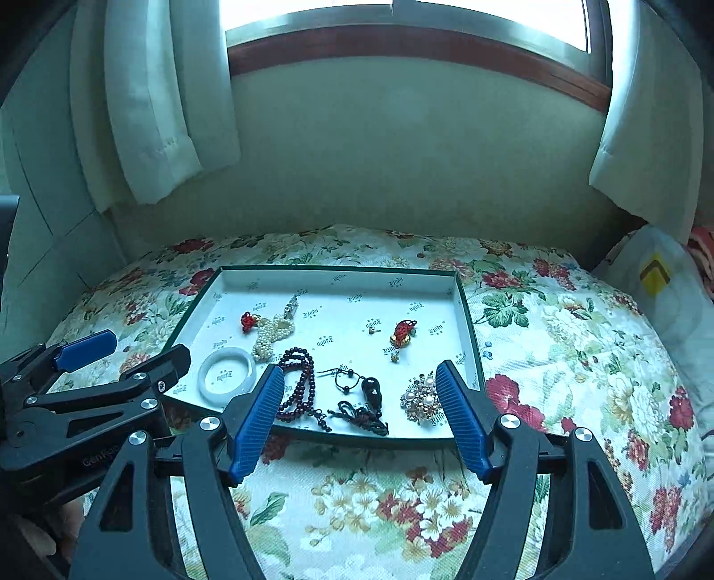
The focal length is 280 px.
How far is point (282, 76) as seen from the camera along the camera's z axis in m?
0.372

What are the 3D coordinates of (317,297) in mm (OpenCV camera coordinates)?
(-55, -1, 352)

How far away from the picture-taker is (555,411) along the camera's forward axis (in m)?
0.211

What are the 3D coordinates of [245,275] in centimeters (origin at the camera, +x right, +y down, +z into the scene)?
(-16.4, -3.3, 36.3)

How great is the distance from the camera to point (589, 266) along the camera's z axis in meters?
0.549

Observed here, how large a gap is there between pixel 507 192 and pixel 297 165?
17.29 inches

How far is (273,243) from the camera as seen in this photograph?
1.644 ft

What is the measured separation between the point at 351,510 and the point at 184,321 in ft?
0.912

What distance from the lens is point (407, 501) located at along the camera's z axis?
170 millimetres

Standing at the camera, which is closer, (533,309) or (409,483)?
(409,483)

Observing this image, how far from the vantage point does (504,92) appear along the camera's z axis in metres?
0.358

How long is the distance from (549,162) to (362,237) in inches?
17.61

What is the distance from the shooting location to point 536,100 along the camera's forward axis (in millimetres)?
352

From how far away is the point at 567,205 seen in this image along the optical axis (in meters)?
0.481

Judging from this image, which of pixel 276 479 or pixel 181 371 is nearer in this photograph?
pixel 181 371

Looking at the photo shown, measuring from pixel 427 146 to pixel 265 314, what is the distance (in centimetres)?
41.7

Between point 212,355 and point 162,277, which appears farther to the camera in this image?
point 162,277

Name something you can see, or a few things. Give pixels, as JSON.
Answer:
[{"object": "window", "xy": [401, 17]}]
